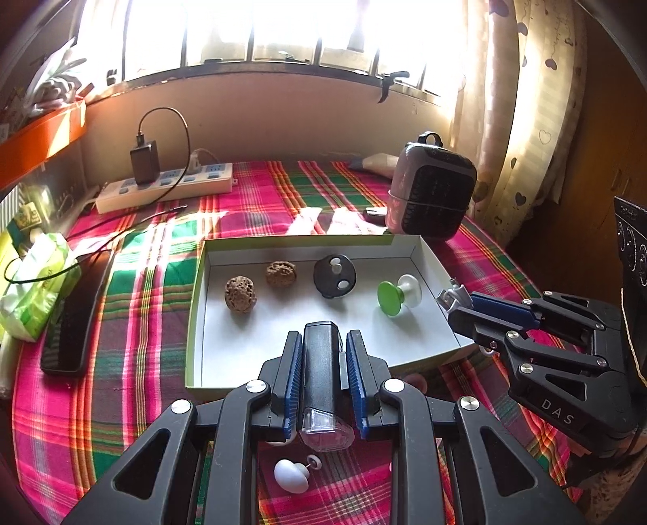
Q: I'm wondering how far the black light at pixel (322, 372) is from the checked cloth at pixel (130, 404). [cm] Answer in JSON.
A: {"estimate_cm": 16.4}
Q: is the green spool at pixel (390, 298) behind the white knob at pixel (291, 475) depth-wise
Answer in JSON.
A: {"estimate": true}
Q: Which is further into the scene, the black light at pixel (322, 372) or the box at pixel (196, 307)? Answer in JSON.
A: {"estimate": "box"}
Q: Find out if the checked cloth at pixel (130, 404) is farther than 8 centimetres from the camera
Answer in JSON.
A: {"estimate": true}
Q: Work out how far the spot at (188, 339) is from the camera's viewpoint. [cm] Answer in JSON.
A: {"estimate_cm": 14.7}
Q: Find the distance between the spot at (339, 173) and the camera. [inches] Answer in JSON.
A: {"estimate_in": 18.6}
